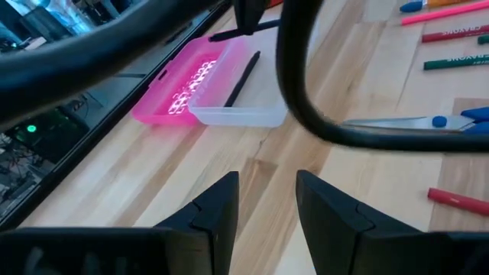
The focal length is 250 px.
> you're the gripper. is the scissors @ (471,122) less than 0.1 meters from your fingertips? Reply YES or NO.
NO
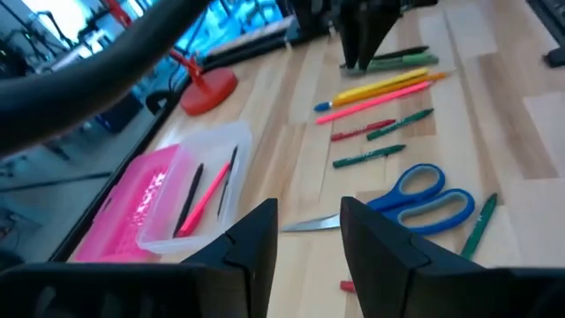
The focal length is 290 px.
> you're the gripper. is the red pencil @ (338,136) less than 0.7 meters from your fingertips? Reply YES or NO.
YES
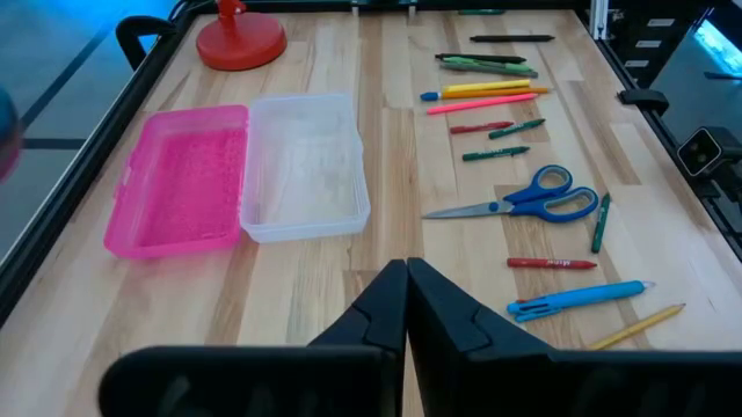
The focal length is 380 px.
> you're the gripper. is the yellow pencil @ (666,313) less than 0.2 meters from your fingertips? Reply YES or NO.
NO
